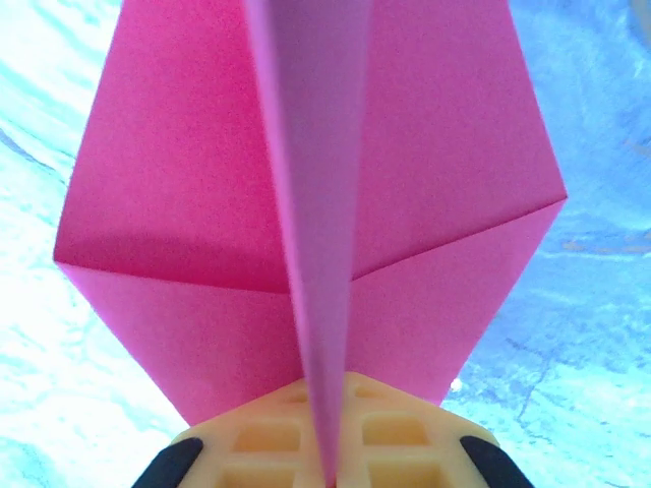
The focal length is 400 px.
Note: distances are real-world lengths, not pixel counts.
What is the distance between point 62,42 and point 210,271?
0.200ft

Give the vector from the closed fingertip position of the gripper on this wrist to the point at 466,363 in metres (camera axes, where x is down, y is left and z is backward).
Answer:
(-0.007, -0.032, -0.002)

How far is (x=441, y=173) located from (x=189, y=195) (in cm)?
4.3

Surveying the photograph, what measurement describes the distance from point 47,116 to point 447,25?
0.279 feet

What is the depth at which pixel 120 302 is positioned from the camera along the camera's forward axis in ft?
0.203

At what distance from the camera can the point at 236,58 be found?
0.203 ft

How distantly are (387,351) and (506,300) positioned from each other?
0.030 meters

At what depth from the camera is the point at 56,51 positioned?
0.269 feet

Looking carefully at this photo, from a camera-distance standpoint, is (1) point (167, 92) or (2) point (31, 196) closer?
(1) point (167, 92)

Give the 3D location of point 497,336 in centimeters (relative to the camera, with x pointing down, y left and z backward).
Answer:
(2.1, -4.0, -9.2)

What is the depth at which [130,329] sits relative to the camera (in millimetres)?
65

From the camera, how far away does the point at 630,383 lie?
92mm

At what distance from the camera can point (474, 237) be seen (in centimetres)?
7.3

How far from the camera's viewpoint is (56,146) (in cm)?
8.9

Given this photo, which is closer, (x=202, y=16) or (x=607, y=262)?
(x=202, y=16)

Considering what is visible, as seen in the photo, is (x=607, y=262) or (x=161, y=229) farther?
(x=607, y=262)

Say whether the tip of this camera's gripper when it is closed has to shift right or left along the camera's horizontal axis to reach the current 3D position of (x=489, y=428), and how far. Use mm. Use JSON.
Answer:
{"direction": "right", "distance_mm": 40}

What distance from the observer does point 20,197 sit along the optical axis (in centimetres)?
9.4

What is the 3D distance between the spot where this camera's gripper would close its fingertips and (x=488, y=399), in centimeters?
3.9

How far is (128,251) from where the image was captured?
6.0cm

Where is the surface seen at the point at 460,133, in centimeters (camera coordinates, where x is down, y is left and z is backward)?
(-2.0, -2.4, -7.0)

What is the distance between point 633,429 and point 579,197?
61 millimetres

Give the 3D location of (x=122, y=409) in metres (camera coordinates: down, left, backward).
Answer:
(0.047, 0.058, -0.112)

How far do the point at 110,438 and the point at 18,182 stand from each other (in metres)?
0.076

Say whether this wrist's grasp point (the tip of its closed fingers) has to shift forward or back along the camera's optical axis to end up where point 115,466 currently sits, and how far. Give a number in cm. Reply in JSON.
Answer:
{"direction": "forward", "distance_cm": 2.6}
